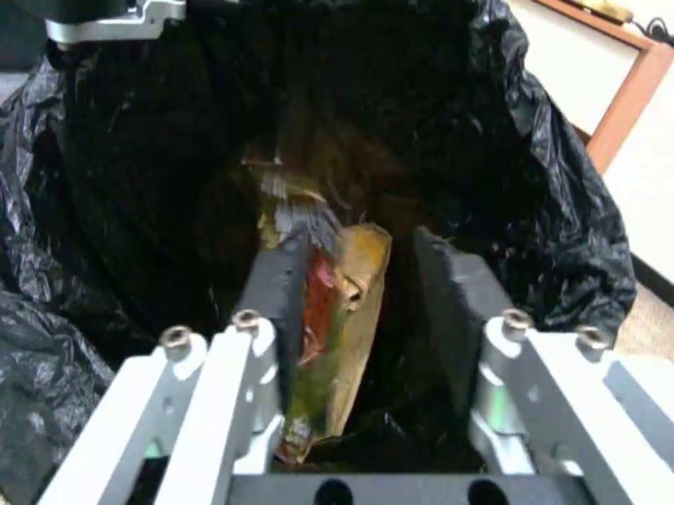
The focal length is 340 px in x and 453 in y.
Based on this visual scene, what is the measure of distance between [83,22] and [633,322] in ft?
3.846

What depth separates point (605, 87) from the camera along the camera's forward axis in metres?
0.769

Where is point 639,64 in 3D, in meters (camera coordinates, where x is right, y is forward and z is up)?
(0.642, 0.728, 0.304)

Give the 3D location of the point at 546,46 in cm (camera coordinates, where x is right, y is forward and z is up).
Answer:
(51.7, 84.2, 38.7)

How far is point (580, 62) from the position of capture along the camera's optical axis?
79.4 cm

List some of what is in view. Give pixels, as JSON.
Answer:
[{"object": "yellow-brown snack wrapper", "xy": [336, 315]}]

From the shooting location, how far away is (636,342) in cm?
84.8

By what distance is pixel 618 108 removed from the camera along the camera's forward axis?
78.5cm

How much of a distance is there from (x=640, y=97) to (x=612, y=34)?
8.07 inches

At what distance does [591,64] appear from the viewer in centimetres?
78.0

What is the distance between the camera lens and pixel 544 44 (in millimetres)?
843

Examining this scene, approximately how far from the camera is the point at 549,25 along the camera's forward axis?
0.829 metres

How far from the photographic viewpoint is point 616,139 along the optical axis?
90.9 cm
